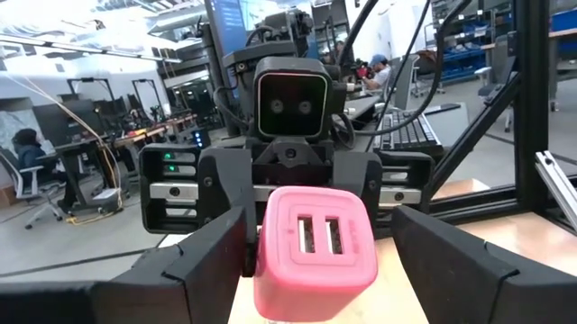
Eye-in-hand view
Input: How far is the red plug block from the end effector fingertips, in cm?
Output: about 3.3 centimeters
